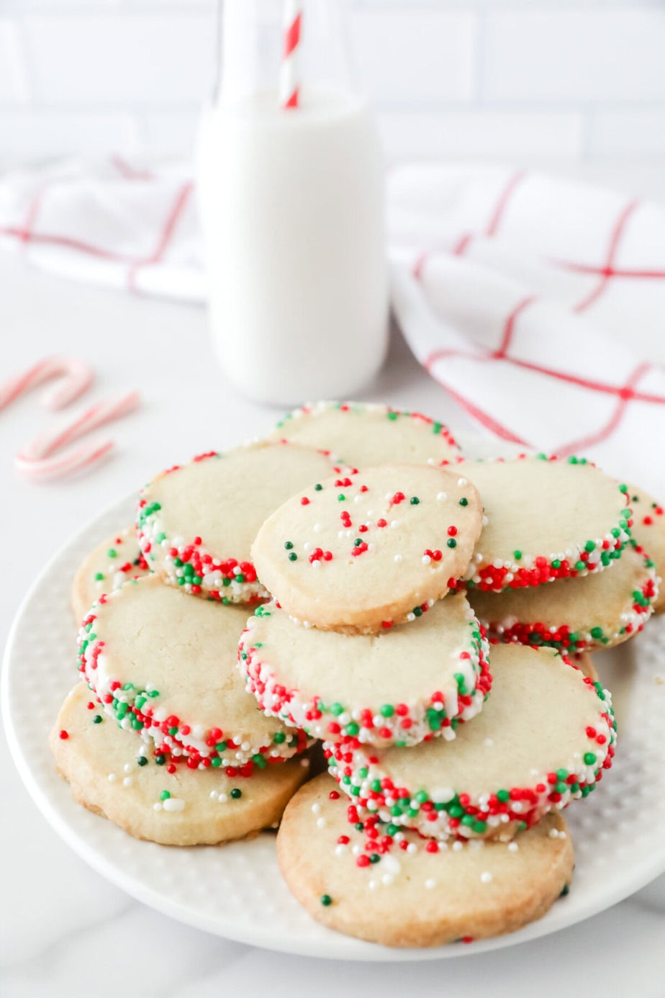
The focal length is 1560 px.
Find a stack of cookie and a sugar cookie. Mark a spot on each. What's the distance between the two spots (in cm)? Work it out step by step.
Stack of cookie: at (419, 679), depth ≈ 33.4 cm
Sugar cookie: at (417, 876), depth ≈ 32.1 cm
Difference in the image plane ≈ 3.9 cm
Depth difference = 33.4 - 32.1 = 1.3 cm
Total distance = √(difference in the image plane² + depth difference²) = √(3.9² + 1.3²) = 4.1 cm
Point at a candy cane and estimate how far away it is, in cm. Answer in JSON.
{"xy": [72, 431], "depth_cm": 51.8}
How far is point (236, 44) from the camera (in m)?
0.463
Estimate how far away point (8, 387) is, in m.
0.542
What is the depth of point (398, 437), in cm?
43.8
